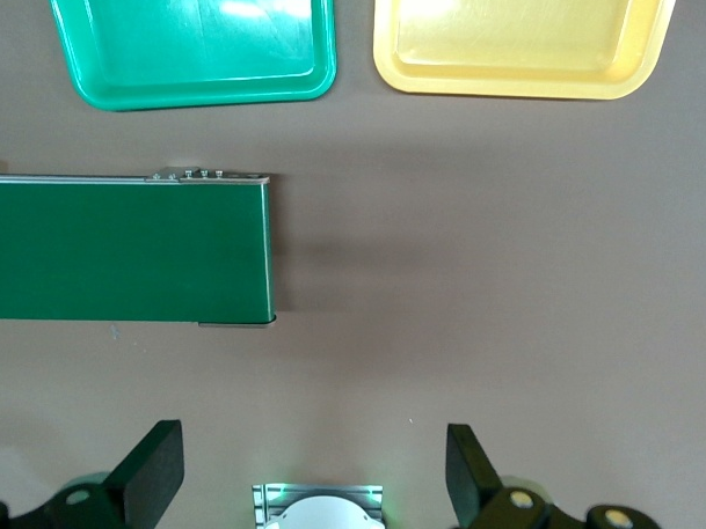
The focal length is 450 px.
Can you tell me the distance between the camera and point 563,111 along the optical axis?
0.46 metres

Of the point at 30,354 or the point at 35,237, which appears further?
the point at 30,354

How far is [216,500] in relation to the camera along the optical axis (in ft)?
2.24

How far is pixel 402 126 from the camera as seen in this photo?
466mm

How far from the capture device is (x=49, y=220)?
428 millimetres

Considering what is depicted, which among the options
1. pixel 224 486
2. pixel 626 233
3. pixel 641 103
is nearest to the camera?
pixel 641 103

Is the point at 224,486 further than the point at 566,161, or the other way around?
the point at 224,486

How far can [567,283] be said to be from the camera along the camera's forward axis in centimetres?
53.7

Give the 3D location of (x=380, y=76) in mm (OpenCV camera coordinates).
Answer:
(27, -186, 447)

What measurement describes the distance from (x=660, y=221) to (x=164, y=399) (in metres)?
0.66

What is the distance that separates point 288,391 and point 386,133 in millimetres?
356

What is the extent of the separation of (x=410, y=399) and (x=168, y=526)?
17.90 inches

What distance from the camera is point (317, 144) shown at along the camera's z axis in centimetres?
47.2

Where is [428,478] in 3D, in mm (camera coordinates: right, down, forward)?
(113, 321, 665)

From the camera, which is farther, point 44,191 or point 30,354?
point 30,354

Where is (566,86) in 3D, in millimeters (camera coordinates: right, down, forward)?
(205, -172, 433)

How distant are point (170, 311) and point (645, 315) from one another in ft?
1.84

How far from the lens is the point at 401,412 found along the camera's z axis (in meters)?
0.61

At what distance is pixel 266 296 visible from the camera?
0.47 m

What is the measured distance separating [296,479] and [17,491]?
42.9 cm

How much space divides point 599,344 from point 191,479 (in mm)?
609

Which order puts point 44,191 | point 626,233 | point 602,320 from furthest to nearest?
point 602,320 → point 626,233 → point 44,191

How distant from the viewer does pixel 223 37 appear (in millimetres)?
431
